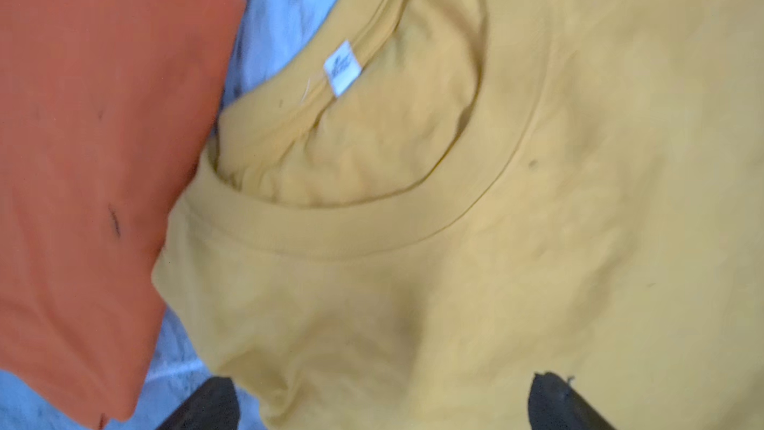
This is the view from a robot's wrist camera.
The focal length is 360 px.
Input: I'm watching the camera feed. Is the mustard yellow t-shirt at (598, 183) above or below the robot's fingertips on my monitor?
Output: Above
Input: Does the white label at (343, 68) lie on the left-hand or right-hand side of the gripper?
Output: Left
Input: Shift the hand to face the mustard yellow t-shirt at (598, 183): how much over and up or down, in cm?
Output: Right: 7.3 cm, then up: 3.2 cm
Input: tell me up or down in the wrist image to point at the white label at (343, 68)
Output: Up
